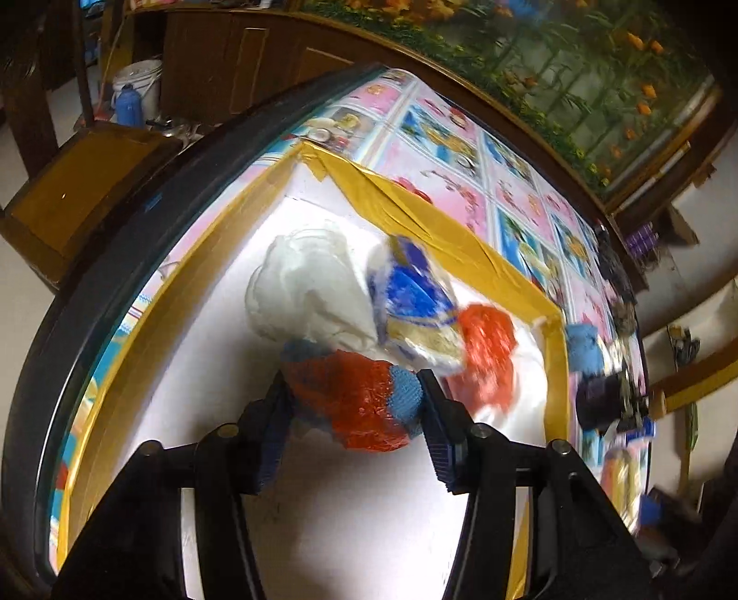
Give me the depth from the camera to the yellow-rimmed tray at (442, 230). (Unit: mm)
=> Approximately 168 millimetres.
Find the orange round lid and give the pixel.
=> I don't see the orange round lid anywhere in the frame.
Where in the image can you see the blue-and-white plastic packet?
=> (415, 295)
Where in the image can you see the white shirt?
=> I don't see a white shirt.
